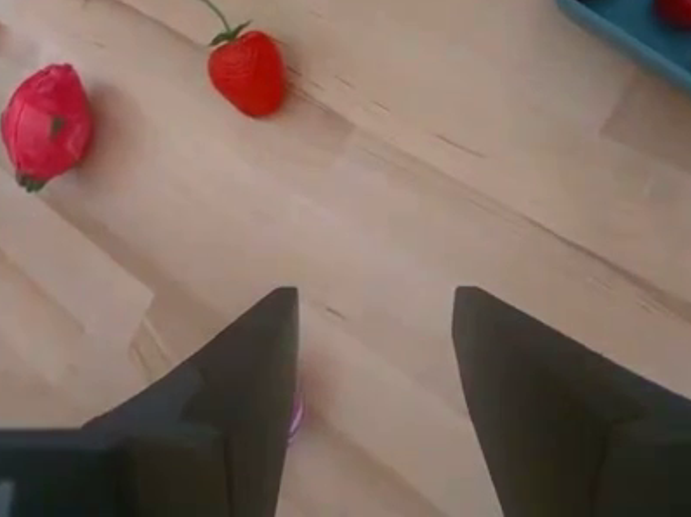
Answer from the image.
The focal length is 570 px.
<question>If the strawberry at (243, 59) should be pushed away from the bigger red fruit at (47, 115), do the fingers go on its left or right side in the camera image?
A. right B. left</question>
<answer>B</answer>
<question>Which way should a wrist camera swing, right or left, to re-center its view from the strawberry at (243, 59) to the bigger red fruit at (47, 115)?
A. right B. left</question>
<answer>B</answer>
